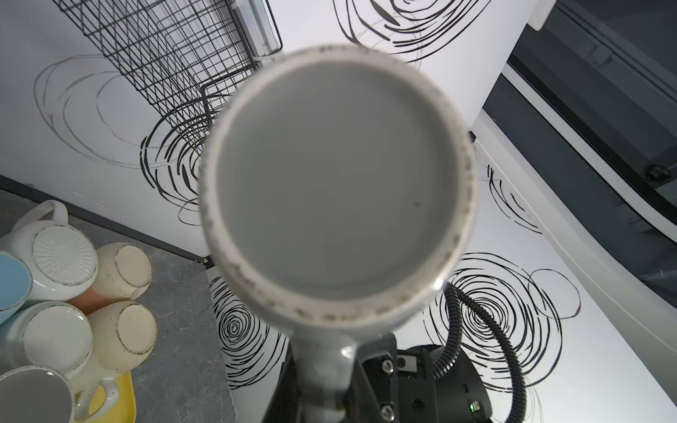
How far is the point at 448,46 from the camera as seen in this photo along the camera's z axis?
528mm

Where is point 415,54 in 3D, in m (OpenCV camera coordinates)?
(0.146, -0.281, 0.512)

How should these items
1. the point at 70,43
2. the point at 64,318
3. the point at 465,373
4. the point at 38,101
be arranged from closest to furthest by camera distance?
the point at 465,373
the point at 64,318
the point at 70,43
the point at 38,101

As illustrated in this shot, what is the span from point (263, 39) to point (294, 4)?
0.067 metres

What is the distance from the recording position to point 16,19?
0.259 meters

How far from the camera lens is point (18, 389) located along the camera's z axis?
19.2 centimetres

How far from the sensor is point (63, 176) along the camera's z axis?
1.326 ft

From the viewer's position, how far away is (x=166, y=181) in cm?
51.2

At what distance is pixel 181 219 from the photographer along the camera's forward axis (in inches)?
24.37

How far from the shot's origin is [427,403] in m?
0.156

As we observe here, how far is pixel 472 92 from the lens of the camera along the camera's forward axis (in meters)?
0.690

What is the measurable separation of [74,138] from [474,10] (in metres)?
0.691

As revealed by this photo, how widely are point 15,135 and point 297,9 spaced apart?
421mm

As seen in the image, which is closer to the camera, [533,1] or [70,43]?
[70,43]

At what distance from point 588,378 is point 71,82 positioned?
1101 millimetres

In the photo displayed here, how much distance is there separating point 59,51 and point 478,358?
3.069 feet

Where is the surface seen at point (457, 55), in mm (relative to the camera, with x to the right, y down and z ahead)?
(243, -302, 557)

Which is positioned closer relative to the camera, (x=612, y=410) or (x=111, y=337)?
(x=111, y=337)

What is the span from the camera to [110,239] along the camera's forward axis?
0.471 meters

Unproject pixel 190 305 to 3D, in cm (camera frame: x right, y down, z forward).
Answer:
(-37.2, 21.9, 62.3)

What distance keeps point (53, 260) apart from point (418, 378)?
39.7cm

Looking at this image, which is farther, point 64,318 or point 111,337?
point 111,337

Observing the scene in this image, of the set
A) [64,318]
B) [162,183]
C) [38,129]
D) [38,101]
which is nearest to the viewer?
[64,318]
